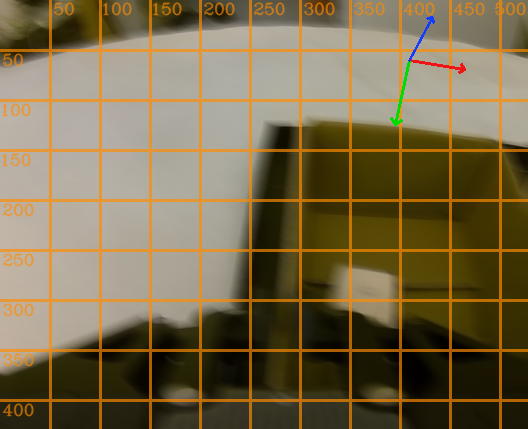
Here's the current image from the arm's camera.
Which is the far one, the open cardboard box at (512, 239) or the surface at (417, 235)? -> The surface at (417, 235)
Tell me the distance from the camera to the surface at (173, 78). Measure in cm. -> 46.0 centimeters
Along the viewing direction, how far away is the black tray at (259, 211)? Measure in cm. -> 26.7 centimeters
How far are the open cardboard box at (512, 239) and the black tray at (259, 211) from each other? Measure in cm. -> 18.6 centimeters
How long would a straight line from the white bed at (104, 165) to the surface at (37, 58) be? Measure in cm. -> 57.5 centimeters
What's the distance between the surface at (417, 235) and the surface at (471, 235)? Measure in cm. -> 4.4 centimeters
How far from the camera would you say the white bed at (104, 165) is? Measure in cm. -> 35.0 centimeters
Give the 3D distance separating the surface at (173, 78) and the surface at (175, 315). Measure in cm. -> 35.8 centimeters
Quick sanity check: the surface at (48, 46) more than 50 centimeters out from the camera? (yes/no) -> Yes
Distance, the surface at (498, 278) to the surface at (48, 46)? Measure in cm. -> 145.2 centimeters
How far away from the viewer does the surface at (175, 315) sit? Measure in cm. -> 23.7 centimeters
